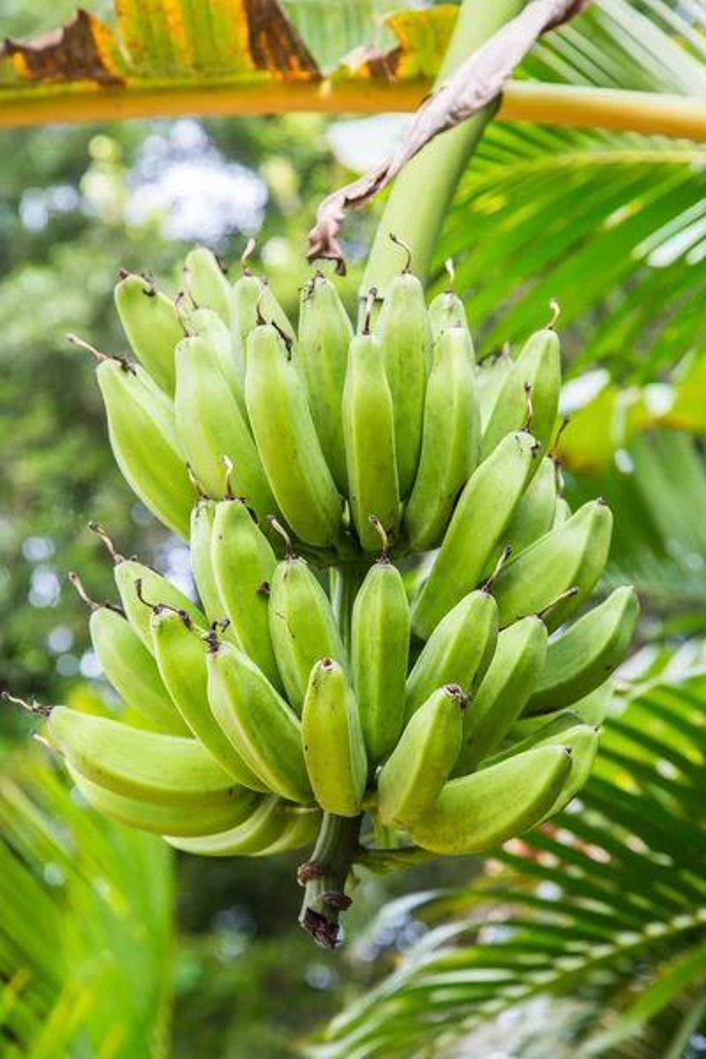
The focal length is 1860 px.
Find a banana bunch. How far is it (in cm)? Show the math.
Pixel: (348, 646)
Edge pixels: (306, 286), (332, 943)
Apparent span = sqrt((332 - 306)^2 + (943 - 286)^2) = 658 px
True span: about 38.0 cm
Distance from the camera = focal length * true span / apparent span = 1860 * 38.0 / 658 = 107.4 cm
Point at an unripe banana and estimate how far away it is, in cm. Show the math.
Pixel: (405, 368)
Edge pixels: (383, 523), (398, 240)
Apparent span = sqrt((398 - 383)^2 + (523 - 240)^2) = 283 px
True span: about 16.8 cm
Distance from the camera = focal length * true span / apparent span = 1860 * 16.8 / 283 = 110.4 cm
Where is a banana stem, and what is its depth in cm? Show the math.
Pixel: (329, 878)
Edge pixels: (316, 939), (341, 818)
Apparent span = sqrt((341 - 316)^2 + (939 - 818)^2) = 124 px
True span: about 6.8 cm
Distance from the camera = focal length * true span / apparent span = 1860 * 6.8 / 124 = 102.0 cm
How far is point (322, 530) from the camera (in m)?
1.097
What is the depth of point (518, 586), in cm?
109.1
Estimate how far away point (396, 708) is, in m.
1.040
